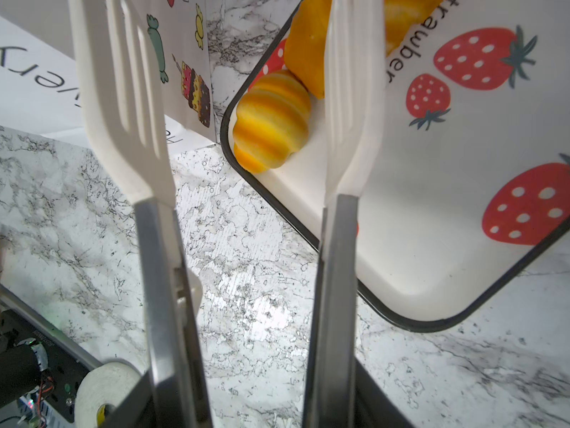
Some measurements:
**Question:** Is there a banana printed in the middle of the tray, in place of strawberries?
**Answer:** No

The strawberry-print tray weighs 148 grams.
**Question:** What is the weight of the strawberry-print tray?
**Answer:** 148 grams

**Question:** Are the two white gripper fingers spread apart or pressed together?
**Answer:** Spread apart

**Question:** Give me the range from the camera to the point at pixel (307,47). Report lengths in centimetres.
**Answer:** About 19.5 centimeters.

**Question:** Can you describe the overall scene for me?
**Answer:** A gripper with two white slotted fingers on grey metal mounts reaches over a white marble-patterned surface. Beyond it is a dark-rimmed tray printed with red strawberries, holding golden bread-like items at one end. A white item with colourful cartoon pictures stands beside the tray, and a white roll and some wiring show in the lower left corner.

**Question:** Camera-to-strawberry-print tray at pixel (426,260) range? Report lengths in centimetres.
**Answer:** About 21.5 centimeters.

**Question:** I'd like the distance from the camera to the small ridged roll at pixel (270,120). Report lengths in centimetres.
**Answer:** About 19.7 centimeters.

